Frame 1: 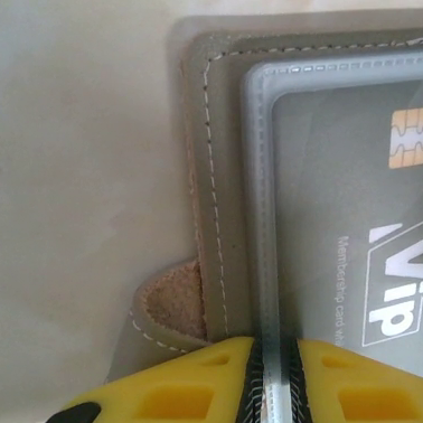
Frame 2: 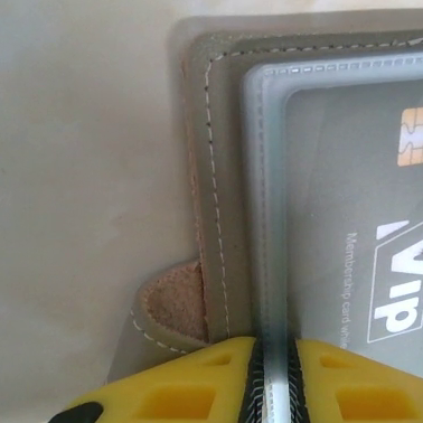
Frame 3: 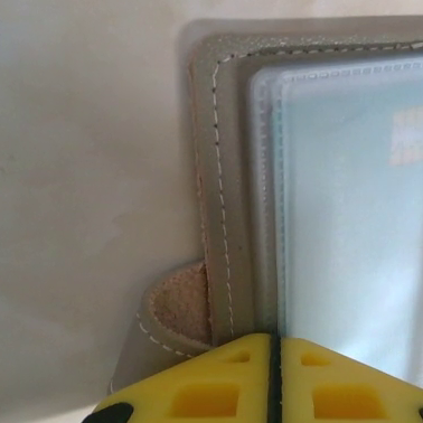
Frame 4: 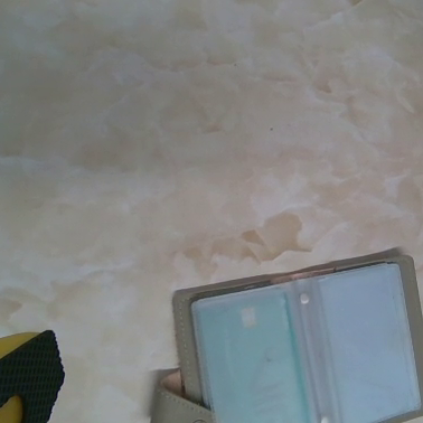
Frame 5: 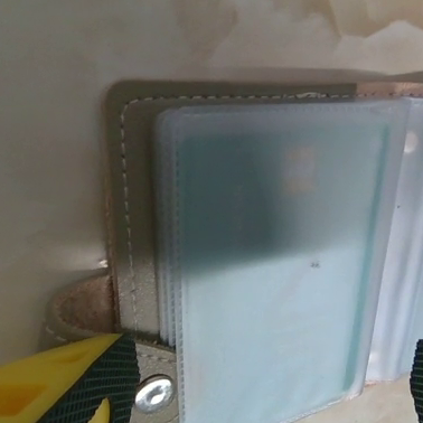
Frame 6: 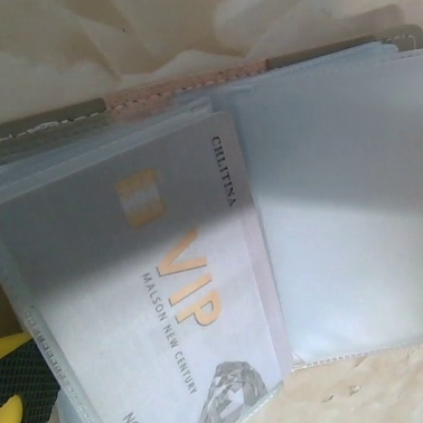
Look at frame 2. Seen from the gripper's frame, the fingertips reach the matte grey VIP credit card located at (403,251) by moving 3 cm to the right, 2 cm up and 1 cm forward.
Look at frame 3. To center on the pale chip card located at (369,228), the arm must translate right.
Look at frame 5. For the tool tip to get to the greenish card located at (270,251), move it 0 cm to the left, 1 cm up and 2 cm forward.
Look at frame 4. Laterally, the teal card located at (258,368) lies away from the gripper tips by 1 cm to the left.
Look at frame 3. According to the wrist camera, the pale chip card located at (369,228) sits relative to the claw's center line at 3 cm up.
